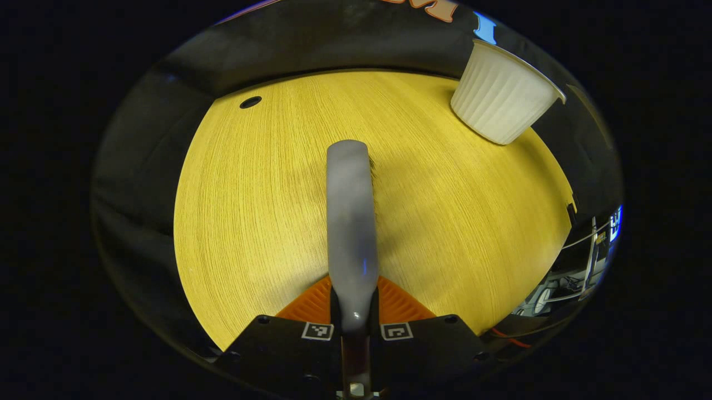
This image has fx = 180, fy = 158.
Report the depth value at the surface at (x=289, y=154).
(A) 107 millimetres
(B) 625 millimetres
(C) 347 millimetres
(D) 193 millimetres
(D) 193 millimetres

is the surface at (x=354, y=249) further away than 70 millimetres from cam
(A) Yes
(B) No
(A) Yes

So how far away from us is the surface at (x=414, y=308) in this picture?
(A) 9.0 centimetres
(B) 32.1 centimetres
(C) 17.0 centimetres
(A) 9.0 centimetres

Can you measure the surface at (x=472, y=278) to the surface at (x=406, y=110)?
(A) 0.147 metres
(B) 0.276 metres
(B) 0.276 metres

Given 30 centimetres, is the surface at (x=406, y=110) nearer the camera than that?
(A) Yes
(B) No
(A) Yes

